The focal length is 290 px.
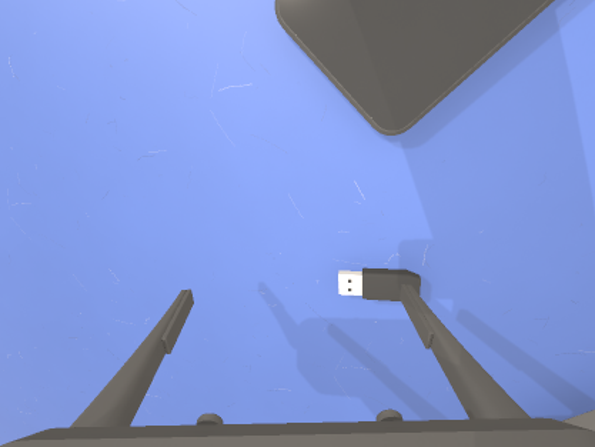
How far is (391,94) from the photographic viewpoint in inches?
4.43

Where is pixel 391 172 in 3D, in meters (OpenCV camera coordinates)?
(0.043, -0.023, 0.131)

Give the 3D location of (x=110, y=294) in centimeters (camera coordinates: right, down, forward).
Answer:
(-12.9, 4.9, 19.8)

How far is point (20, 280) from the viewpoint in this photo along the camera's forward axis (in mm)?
214

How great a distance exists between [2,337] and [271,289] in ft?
0.849

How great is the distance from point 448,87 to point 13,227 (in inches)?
10.70

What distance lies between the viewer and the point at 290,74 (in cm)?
12.5

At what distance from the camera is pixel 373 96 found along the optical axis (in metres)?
0.114

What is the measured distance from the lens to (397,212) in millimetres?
136

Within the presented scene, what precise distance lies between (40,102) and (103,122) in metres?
0.040

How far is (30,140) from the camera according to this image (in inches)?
6.58

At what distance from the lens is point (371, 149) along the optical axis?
0.423ft

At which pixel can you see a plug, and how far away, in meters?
[377, 283], 0.143 meters

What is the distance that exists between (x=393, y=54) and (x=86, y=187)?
17.9cm

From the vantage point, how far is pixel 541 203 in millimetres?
122

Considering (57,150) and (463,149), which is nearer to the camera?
(463,149)
